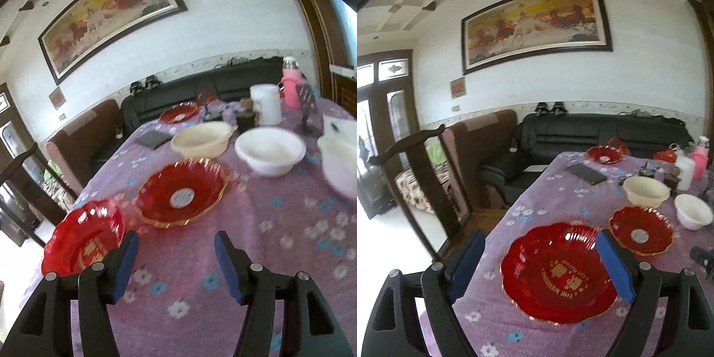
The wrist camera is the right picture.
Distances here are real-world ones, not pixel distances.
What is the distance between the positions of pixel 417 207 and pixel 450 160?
157.8cm

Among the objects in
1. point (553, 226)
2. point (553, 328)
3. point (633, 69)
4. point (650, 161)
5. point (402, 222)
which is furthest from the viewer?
point (402, 222)

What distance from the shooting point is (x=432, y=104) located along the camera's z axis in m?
2.310

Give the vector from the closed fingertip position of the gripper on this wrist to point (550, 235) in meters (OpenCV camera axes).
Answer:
(0.024, 0.070, 0.188)

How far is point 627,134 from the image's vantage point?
53.81 inches

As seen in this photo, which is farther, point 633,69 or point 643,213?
point 633,69

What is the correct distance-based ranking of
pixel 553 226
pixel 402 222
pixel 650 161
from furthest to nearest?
pixel 402 222
pixel 650 161
pixel 553 226

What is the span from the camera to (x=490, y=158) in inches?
59.47

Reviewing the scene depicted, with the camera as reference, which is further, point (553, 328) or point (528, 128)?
point (528, 128)

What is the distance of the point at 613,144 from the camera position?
1.025 m

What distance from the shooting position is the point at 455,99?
2.120m

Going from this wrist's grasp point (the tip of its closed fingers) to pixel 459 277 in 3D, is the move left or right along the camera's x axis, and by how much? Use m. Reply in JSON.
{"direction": "left", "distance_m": 0.042}

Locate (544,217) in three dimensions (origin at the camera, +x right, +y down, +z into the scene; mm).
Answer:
(22, 94, 404)

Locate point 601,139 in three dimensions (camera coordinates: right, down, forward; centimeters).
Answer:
(60.8, -36.4, 145.2)

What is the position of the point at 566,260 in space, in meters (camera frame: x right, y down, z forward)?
(0.058, 0.156, 0.291)

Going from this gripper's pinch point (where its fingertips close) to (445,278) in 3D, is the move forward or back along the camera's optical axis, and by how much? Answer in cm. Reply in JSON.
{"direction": "back", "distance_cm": 6.7}

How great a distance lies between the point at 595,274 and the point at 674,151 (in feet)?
3.992

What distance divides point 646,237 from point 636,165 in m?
0.403

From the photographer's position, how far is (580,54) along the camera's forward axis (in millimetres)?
1375

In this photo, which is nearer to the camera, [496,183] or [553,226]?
[553,226]

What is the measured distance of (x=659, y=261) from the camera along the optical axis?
0.242m

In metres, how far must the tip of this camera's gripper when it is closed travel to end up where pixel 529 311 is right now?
0.145

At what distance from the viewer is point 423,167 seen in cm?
61.1

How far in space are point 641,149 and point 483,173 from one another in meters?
1.455

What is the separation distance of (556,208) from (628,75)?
66.68 inches

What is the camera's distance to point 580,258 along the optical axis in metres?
0.287

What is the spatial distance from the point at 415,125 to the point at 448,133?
7.140ft
